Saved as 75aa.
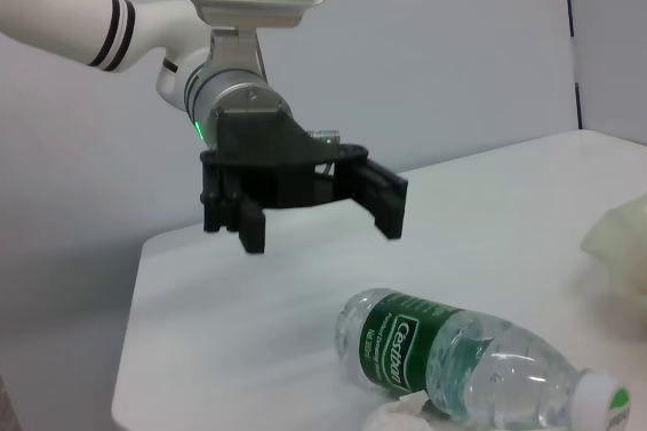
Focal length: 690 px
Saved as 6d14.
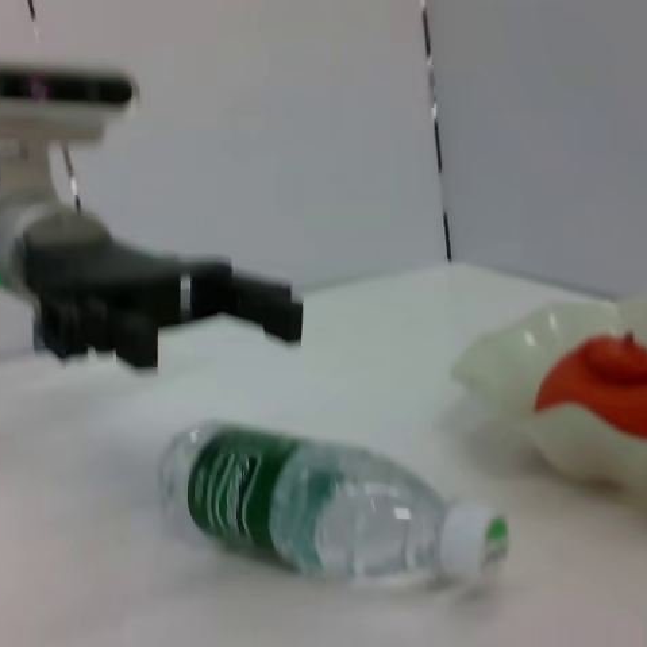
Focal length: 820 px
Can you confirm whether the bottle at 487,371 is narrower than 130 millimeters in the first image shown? Yes
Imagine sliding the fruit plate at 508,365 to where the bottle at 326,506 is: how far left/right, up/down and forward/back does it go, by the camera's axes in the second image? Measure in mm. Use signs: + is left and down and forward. [+115, +55, -148]
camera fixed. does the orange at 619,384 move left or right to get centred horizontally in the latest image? left
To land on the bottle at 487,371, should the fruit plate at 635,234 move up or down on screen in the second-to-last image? down
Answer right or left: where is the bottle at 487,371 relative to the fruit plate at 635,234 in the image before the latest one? left
